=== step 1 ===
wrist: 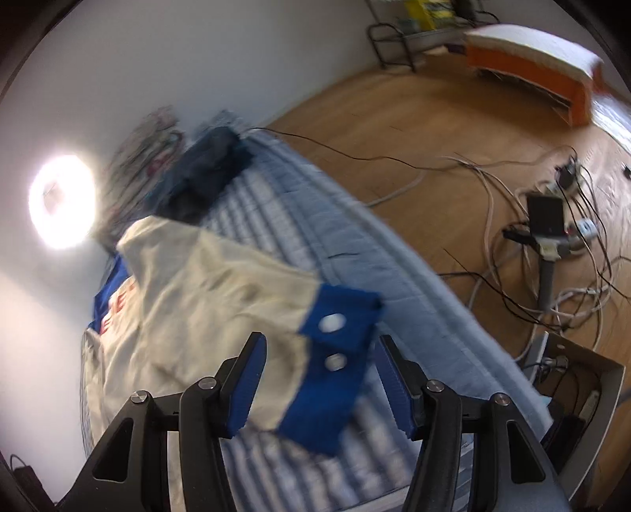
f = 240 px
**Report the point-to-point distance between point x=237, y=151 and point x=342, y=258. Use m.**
0.319 m

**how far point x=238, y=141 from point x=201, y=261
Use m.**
0.255 m

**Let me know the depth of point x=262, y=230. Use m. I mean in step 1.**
0.281 m

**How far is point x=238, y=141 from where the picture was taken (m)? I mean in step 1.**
0.401 m

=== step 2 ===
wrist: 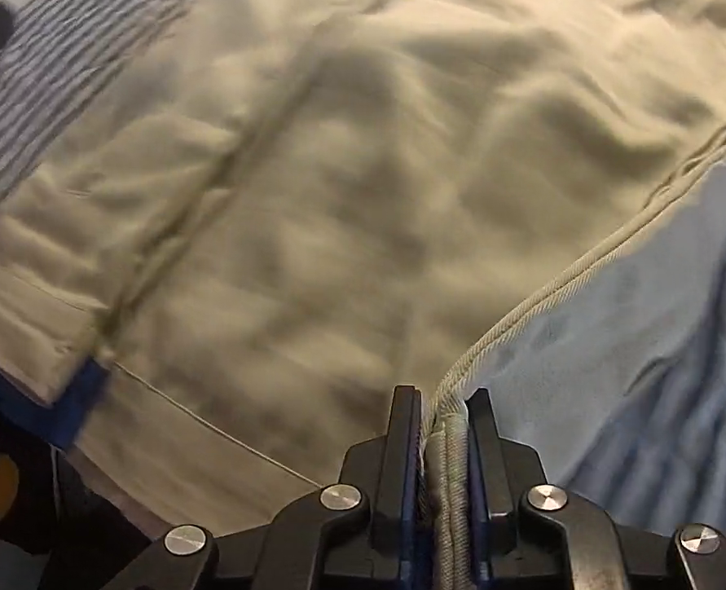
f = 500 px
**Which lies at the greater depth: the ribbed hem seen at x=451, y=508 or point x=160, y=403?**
Point x=160, y=403

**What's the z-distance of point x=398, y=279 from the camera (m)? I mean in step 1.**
0.184 m

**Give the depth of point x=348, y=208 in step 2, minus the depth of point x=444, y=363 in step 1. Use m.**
0.095 m

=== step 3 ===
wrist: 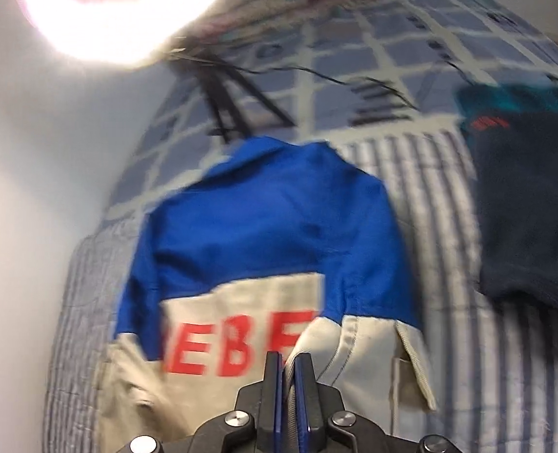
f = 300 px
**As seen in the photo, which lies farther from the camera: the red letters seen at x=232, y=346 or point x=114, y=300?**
Point x=114, y=300

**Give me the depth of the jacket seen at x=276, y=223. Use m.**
0.292 m

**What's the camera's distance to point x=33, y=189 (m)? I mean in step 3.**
0.415 m

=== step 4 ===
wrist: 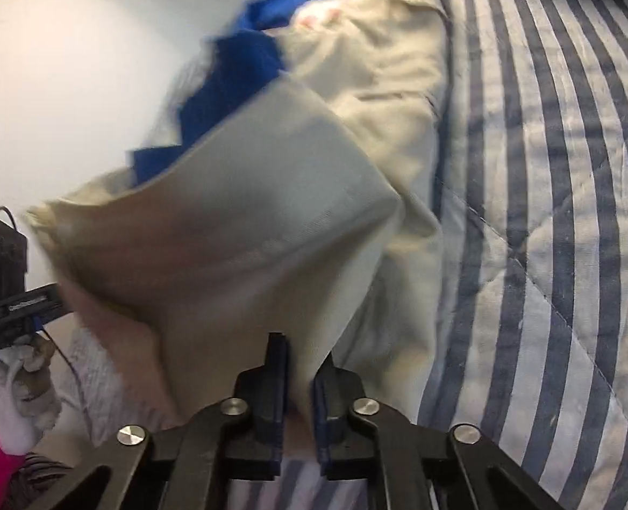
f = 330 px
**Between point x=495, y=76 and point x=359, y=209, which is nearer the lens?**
Point x=359, y=209

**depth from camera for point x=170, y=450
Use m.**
0.064 m

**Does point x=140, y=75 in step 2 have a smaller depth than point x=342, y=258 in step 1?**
Nope

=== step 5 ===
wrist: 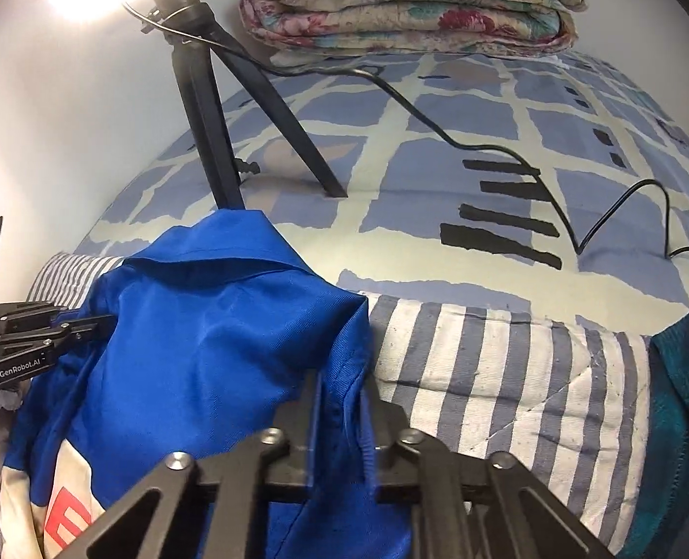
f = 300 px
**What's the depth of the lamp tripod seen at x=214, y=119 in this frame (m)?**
0.147 m

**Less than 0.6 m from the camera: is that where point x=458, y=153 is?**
Yep

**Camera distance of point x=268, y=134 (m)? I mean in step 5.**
0.336 m

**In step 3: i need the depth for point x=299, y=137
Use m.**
0.418 m

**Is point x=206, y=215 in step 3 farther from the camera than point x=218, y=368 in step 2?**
Yep

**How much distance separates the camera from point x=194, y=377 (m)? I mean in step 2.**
0.216 m

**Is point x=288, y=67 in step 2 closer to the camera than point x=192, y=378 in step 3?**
Nope

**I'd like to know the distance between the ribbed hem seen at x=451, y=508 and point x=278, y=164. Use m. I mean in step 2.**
0.205 m

